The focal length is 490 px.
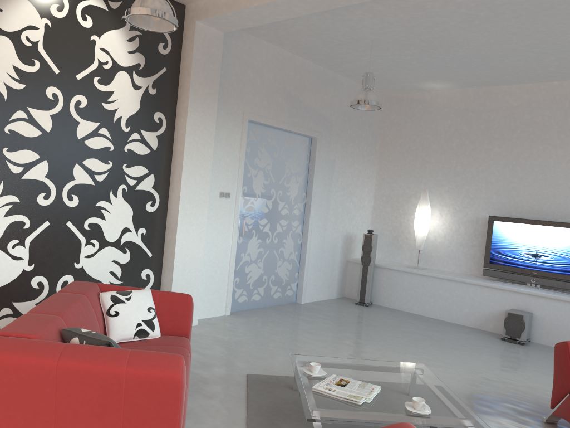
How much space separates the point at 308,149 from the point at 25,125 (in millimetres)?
4003

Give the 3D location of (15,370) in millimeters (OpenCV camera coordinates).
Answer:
(-1220, 706, 2233)

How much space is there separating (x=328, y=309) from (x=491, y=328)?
2221 millimetres

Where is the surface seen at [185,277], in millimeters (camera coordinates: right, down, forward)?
(-1096, 693, 5413)

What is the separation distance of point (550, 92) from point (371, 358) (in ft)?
15.2

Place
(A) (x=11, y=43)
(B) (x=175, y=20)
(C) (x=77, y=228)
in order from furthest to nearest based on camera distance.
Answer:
(C) (x=77, y=228) > (A) (x=11, y=43) > (B) (x=175, y=20)

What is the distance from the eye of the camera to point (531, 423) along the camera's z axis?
3749 mm

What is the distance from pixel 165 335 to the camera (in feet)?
12.5

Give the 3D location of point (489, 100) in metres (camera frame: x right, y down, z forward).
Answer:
(3.07, -1.71, 7.43)

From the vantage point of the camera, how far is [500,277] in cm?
698

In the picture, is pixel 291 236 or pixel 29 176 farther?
pixel 291 236

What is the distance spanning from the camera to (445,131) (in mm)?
7854

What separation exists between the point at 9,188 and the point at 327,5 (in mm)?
3200

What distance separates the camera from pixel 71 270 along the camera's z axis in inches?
183

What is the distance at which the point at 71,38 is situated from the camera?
4.45 metres

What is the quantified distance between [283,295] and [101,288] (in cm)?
368

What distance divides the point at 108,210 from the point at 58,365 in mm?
2806

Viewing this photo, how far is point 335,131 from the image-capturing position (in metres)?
7.63

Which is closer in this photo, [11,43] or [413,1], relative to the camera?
[11,43]

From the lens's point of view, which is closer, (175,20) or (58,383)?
(58,383)

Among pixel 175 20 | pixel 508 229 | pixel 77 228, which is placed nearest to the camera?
pixel 175 20

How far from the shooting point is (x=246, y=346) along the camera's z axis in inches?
197

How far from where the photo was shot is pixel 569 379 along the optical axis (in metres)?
3.49
